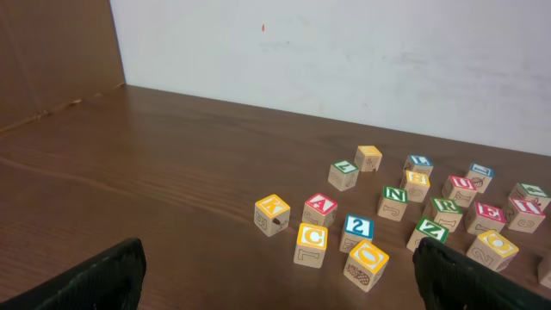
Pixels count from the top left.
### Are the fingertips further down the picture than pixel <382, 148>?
Yes.

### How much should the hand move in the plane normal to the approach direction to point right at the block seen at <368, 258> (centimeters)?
Right 8.6 cm, down 13.3 cm.

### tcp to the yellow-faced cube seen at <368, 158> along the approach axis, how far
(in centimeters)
31.6 cm.

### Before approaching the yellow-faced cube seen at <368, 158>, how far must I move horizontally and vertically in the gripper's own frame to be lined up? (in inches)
Right 5.5 in, down 4.9 in.

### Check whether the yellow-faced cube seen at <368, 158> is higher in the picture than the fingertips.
Yes.

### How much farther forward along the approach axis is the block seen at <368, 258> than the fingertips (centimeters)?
12.4 cm.

